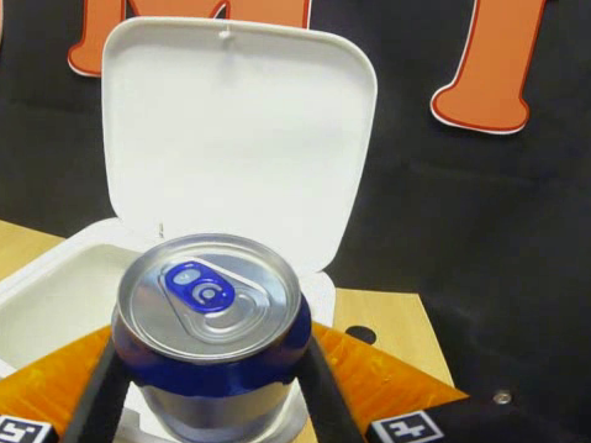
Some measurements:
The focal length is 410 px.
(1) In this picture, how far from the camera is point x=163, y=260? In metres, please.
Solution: 0.124 m
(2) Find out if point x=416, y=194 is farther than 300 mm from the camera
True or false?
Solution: True
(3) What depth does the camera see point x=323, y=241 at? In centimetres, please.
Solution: 29.8 cm
